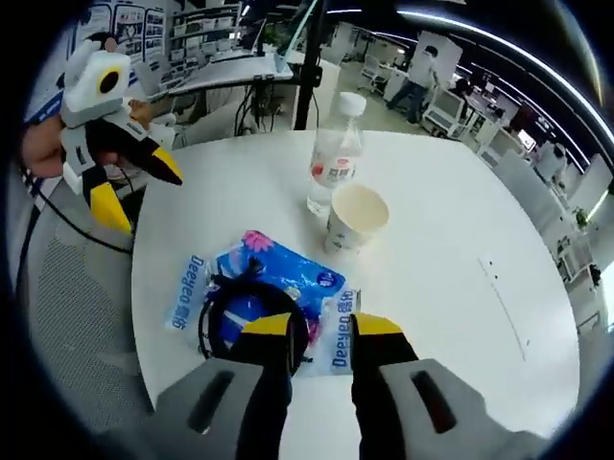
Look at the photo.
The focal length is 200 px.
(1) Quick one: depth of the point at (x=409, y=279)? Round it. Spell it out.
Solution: twenty-six centimetres
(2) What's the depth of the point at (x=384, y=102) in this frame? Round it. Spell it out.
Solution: three hundred thirty-eight centimetres
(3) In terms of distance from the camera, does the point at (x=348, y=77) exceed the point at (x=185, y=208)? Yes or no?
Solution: yes
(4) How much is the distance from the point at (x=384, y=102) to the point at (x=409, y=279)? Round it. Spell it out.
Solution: four hundred twenty centimetres
